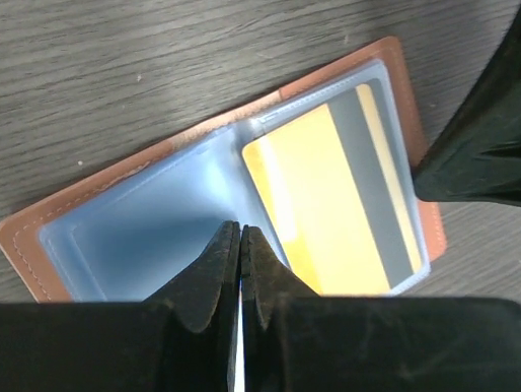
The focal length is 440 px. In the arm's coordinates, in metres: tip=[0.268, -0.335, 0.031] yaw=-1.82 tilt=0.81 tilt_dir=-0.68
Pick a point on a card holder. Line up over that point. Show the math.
Card holder: at (112, 245)
Spot straight below the gripper: (224, 224)
Offset right in the image: about -0.041 m
Offset up in the image: about -0.002 m
Image right, in the arm's axes = (cos(yaw), sin(yaw)) = (cos(-1.82), sin(-1.82)) = (-0.247, -0.969)
Image up, in the arm's axes = (-sin(yaw), cos(yaw)) = (0.969, -0.247)
Move = offset right * image right + offset up * image up = -0.041 * (-0.247, -0.969) + (-0.002) * (0.969, -0.247) = (0.008, 0.040) m
New position = tip + move = (0.268, -0.335) + (0.008, 0.040) = (0.276, -0.295) m
Length of the move = sqrt(0.008^2 + 0.040^2) = 0.041 m
Lined up already (within 0.02 m)? 0.041 >= 0.02, so no
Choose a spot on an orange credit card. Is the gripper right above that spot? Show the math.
Orange credit card: at (324, 199)
Spot straight below the gripper: (224, 224)
Offset right in the image: about 0.038 m
Offset up in the image: about 0.008 m
Image right, in the arm's axes = (cos(yaw), sin(yaw)) = (cos(-1.82), sin(-1.82)) = (-0.247, -0.969)
Image up, in the arm's axes = (-sin(yaw), cos(yaw)) = (0.969, -0.247)
Move = offset right * image right + offset up * image up = 0.038 * (-0.247, -0.969) + 0.008 * (0.969, -0.247) = (-0.002, -0.039) m
New position = tip + move = (0.268, -0.335) + (-0.002, -0.039) = (0.266, -0.374) m
Length of the move = sqrt((-0.002)^2 + (-0.039)^2) = 0.039 m
Lined up (within 0.02 m)? 0.039 >= 0.02, so no
